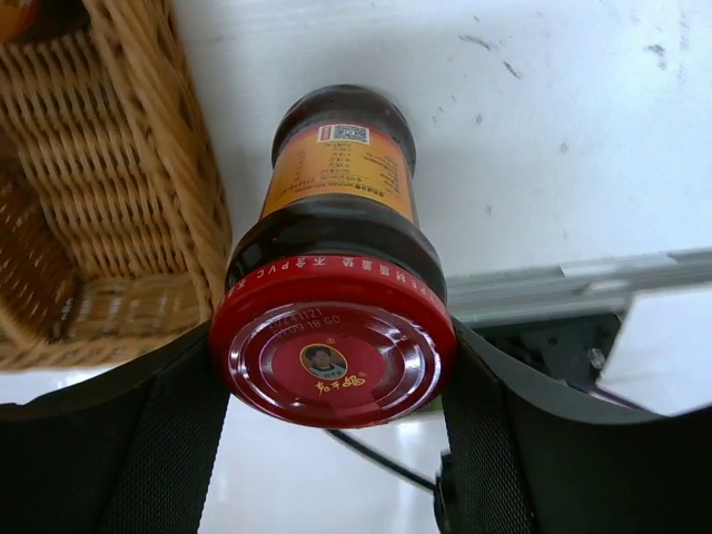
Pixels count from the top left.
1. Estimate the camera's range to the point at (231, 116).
about 8.2 inches
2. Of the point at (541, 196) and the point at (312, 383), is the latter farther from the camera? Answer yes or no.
no
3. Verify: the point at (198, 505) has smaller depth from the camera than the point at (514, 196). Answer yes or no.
yes
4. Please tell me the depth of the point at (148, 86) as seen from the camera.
about 5.5 inches
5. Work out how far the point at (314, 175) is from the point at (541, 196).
about 6.4 inches
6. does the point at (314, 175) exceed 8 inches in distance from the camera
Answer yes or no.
no
